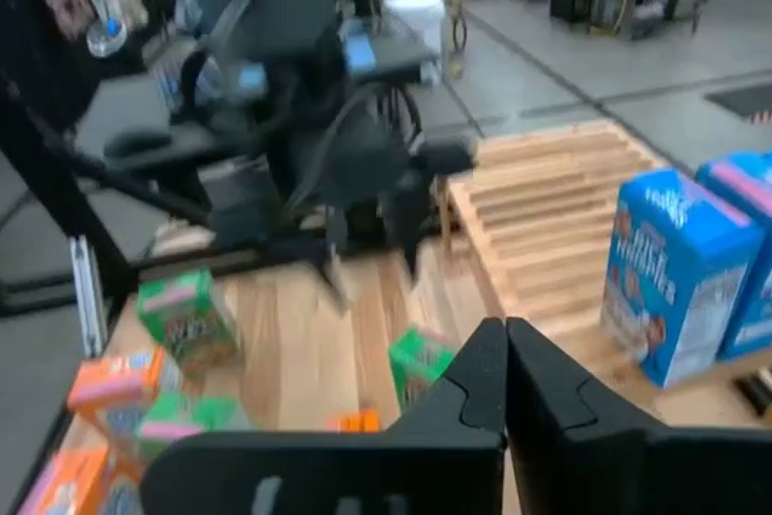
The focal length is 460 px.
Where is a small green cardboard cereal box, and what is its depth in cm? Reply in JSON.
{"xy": [185, 315], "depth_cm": 49.8}
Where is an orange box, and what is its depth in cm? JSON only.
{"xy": [86, 485], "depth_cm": 33.0}
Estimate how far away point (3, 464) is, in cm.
48.0
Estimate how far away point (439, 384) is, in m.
0.071
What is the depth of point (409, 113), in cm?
149.3
